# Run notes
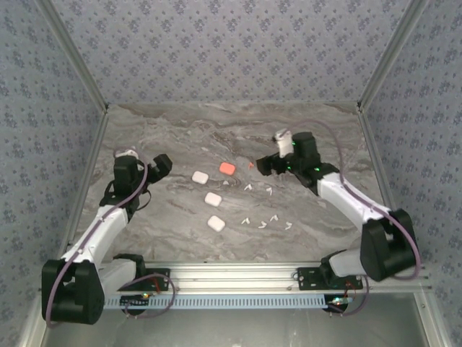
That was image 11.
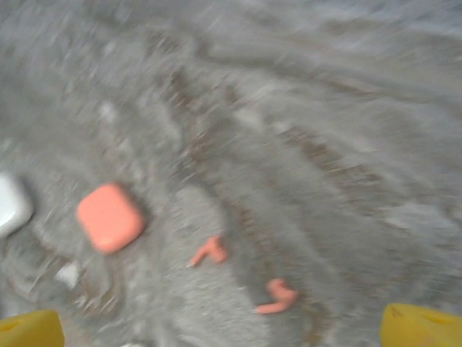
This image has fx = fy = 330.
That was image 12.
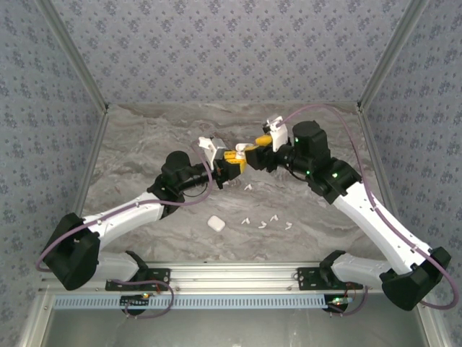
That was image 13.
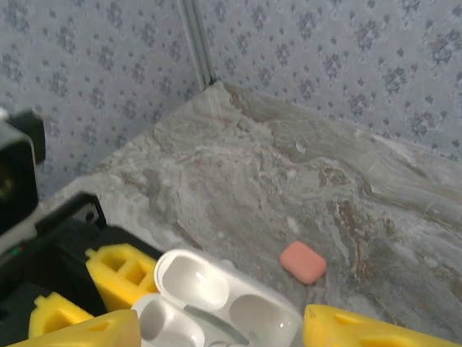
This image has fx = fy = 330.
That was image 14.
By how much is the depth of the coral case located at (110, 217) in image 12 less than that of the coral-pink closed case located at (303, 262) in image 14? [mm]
168 millimeters
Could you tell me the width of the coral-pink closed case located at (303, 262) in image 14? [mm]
61 millimeters
